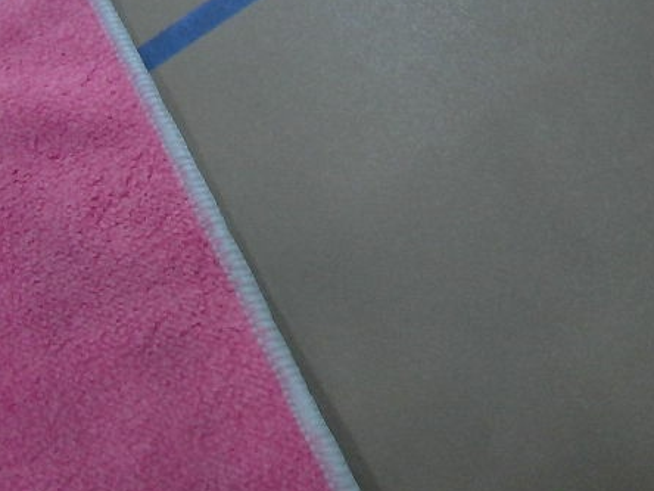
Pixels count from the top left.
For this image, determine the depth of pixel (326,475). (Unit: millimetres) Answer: 168 mm
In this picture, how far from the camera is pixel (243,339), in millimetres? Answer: 182 mm
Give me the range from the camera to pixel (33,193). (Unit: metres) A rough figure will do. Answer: 0.21 m
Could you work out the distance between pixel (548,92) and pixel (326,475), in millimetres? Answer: 114 mm
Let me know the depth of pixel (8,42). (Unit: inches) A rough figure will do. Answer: 9 in
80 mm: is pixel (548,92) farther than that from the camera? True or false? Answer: true
